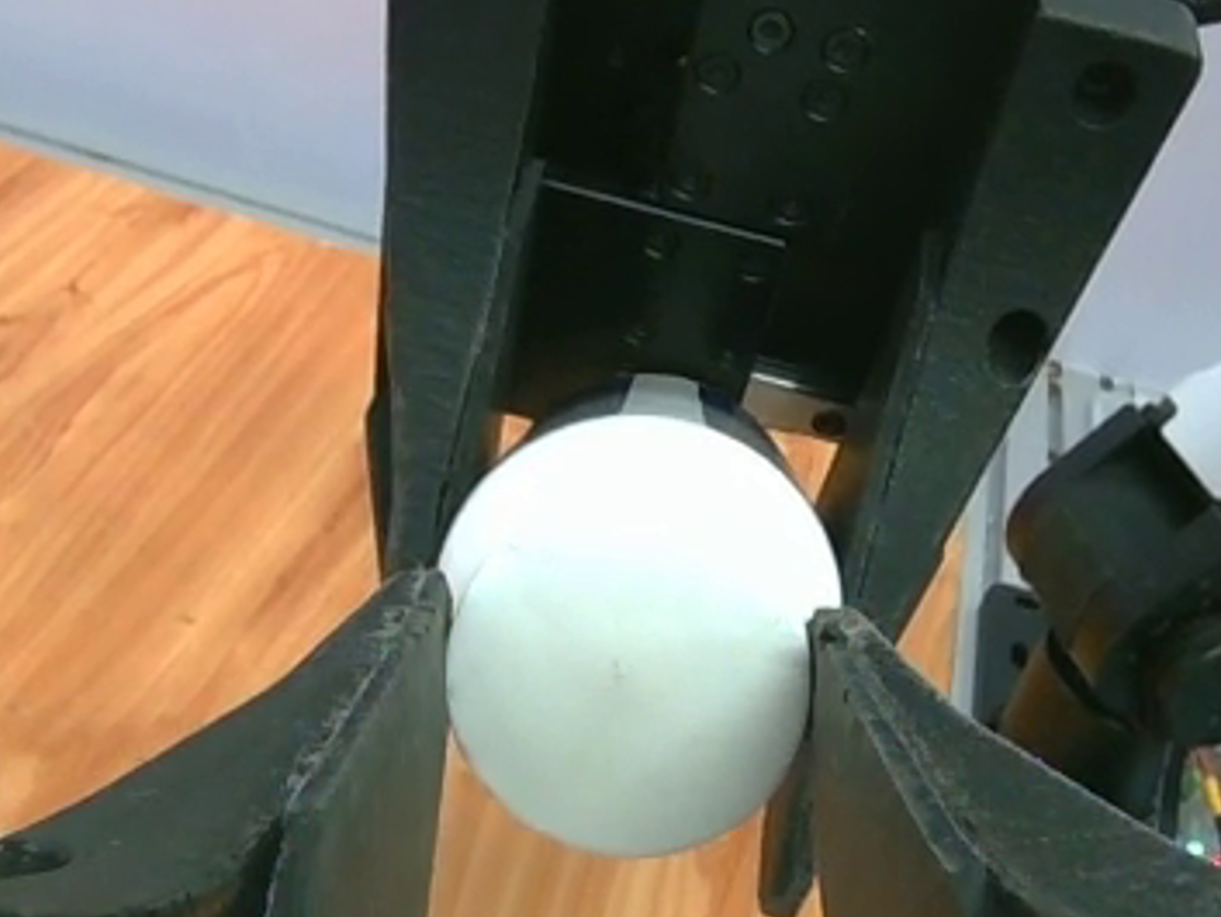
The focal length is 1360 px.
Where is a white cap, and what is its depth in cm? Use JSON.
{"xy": [638, 565], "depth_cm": 14.0}
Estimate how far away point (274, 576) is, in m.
0.52
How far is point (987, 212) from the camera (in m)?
0.17
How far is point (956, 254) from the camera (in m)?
0.17
